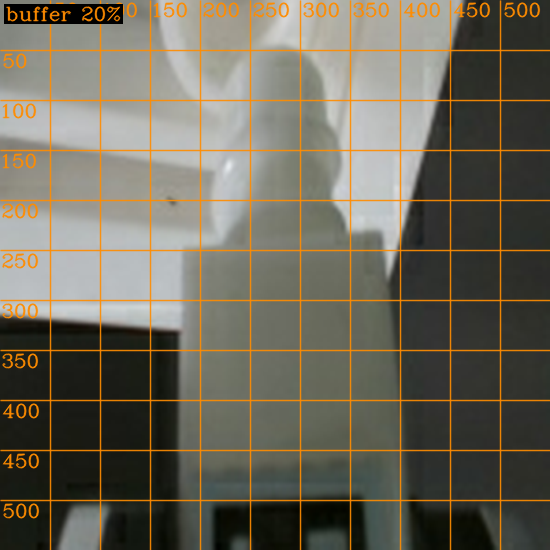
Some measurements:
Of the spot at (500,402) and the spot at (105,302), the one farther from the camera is the spot at (500,402).
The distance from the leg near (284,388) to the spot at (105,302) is 82 mm.
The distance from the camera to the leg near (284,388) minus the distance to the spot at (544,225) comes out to -117 mm.
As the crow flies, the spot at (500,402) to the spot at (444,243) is 58 mm.
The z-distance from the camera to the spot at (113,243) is 140 mm.
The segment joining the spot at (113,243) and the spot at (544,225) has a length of 138 mm.
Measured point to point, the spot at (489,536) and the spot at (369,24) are 69 mm apart.
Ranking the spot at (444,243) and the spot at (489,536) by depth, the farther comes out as the spot at (444,243).
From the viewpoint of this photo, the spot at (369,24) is 127 mm away.
